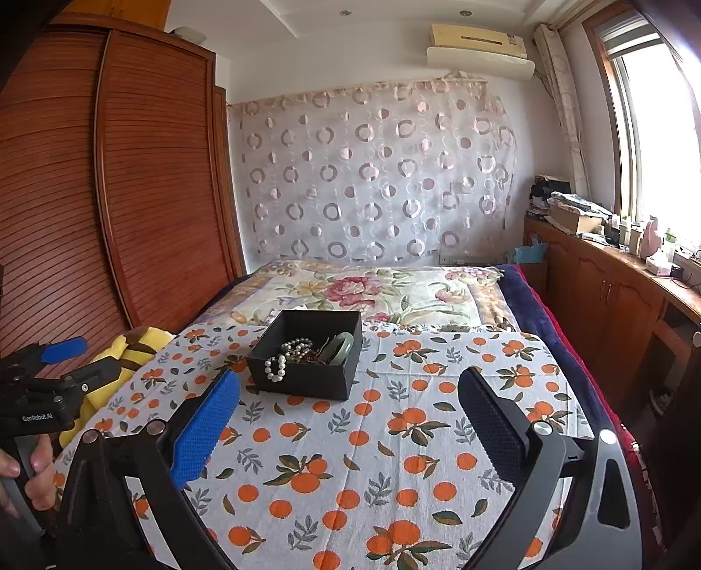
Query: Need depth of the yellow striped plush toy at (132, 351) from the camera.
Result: ~52.7 centimeters
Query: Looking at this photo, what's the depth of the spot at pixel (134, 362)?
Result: ~51.3 centimeters
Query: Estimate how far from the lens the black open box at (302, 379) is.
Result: ~30.8 centimeters
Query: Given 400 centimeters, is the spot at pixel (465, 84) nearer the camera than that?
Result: Yes
